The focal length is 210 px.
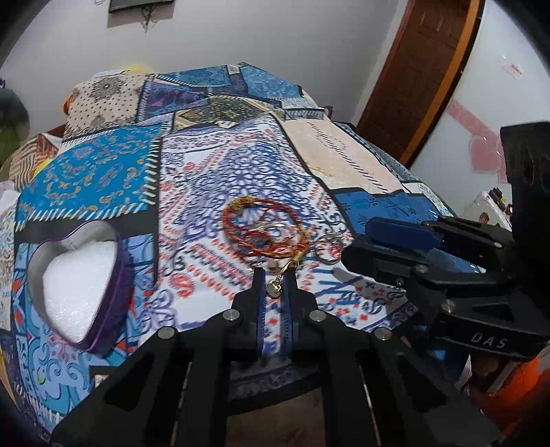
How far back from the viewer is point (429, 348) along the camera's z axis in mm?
78

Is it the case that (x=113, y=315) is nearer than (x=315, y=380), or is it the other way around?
(x=315, y=380)

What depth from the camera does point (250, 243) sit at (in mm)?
136

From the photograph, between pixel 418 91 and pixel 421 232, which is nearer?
pixel 421 232

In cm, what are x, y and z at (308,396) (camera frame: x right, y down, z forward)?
(1.4, 7.7, 6.9)

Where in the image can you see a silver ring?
(330, 245)

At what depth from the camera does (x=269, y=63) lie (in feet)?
4.004

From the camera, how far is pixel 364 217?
17.8 centimetres

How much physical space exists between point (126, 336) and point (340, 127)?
46.3 cm

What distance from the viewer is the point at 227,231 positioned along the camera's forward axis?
0.447 feet

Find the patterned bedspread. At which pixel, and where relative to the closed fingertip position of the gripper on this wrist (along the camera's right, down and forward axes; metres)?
(240, 165), offset (-0.031, -0.085, 0.054)

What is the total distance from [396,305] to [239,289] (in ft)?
0.312

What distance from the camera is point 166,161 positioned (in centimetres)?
22.1

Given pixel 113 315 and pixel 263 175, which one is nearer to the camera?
pixel 113 315

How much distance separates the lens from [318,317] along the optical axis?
7.8 centimetres

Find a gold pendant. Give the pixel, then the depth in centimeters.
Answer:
[275, 288], 11.7 centimeters

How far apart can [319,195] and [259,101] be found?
15.40 inches

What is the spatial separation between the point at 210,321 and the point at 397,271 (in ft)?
0.288

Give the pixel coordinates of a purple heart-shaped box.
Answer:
(79, 275)

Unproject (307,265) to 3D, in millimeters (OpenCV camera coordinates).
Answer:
(21, 28, 135)

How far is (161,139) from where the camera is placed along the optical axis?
24.3 centimetres
